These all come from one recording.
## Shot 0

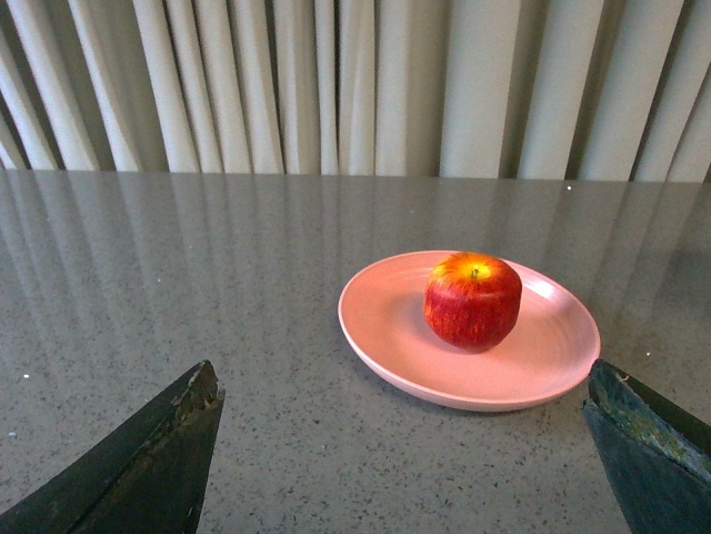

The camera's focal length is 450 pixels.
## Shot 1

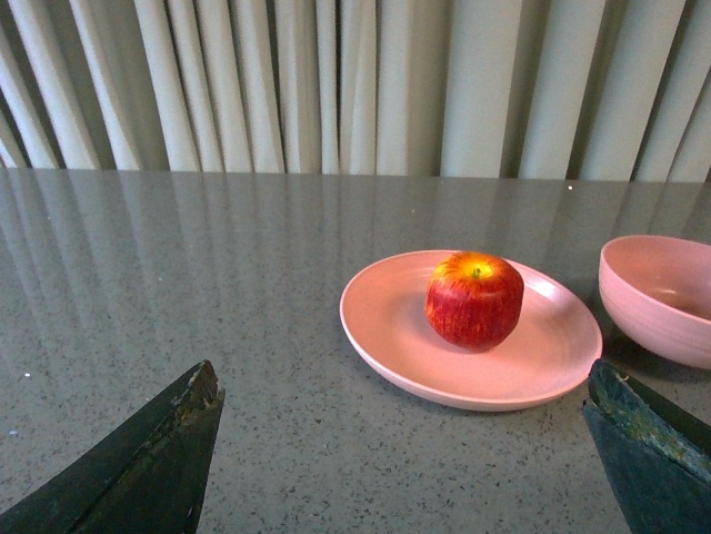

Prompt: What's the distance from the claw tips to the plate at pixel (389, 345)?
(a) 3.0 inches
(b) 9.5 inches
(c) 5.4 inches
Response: b

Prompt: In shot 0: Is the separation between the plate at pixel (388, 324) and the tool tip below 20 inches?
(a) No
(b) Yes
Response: b

